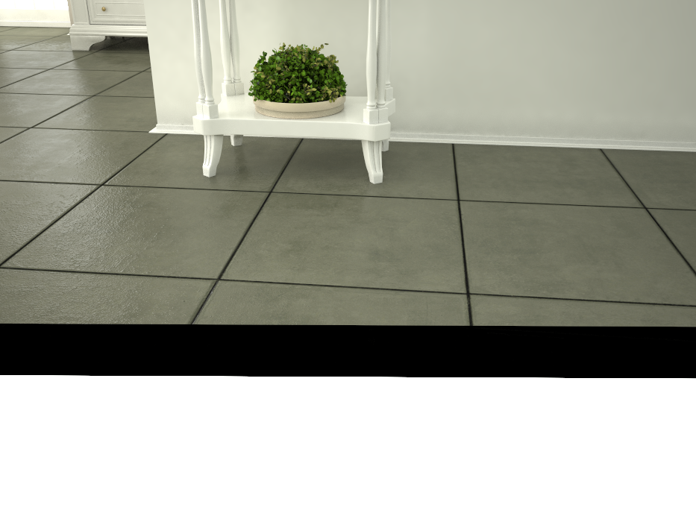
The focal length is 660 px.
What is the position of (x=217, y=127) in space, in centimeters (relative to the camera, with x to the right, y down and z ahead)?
(-44, -45, 221)

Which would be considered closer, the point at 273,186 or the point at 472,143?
the point at 273,186

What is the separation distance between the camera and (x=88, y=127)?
285cm

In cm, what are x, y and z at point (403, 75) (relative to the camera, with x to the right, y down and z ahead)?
(22, -74, 256)

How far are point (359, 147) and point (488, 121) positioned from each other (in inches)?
21.0

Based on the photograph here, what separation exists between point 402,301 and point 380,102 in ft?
2.76

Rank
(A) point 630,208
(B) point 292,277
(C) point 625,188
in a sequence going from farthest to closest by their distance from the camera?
(C) point 625,188 → (A) point 630,208 → (B) point 292,277

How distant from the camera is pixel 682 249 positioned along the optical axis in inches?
70.9

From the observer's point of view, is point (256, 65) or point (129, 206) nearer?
point (129, 206)

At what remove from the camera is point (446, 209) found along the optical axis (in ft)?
6.72

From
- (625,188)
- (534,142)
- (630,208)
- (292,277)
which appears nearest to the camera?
(292,277)

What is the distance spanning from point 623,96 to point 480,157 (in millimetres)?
618

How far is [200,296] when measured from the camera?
5.22 ft

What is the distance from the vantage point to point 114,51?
4.48m

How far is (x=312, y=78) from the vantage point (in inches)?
88.0

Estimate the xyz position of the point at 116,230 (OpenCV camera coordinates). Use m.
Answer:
(-0.67, -0.09, 1.91)

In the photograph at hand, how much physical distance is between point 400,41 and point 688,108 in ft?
3.77

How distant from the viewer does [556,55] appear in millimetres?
2456

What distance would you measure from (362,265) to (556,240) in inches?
22.4

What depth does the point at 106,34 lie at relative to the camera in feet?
14.6

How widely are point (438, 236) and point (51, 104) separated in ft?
7.44

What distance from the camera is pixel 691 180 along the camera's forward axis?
2.26 meters
